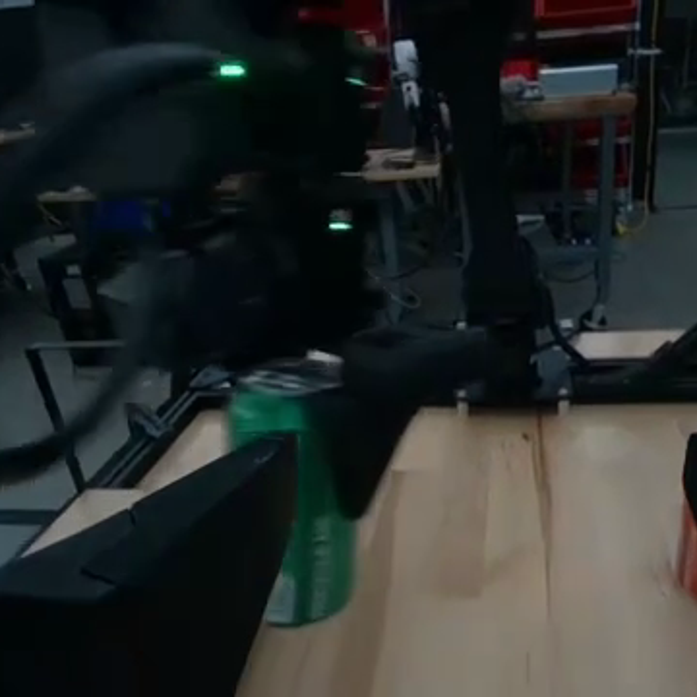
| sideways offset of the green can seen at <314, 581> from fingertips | 7 cm to the left |
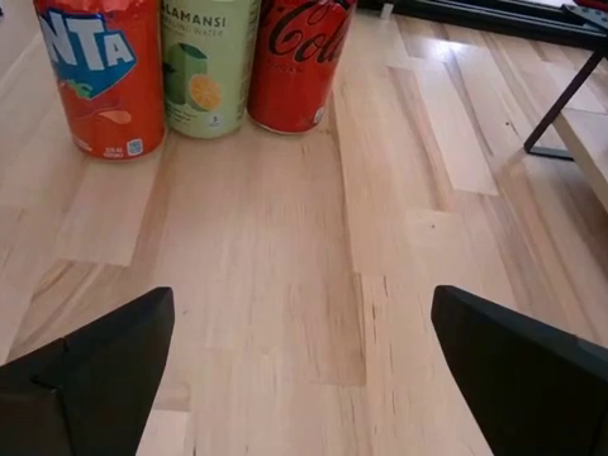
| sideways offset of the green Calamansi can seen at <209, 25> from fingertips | 5 cm to the left |
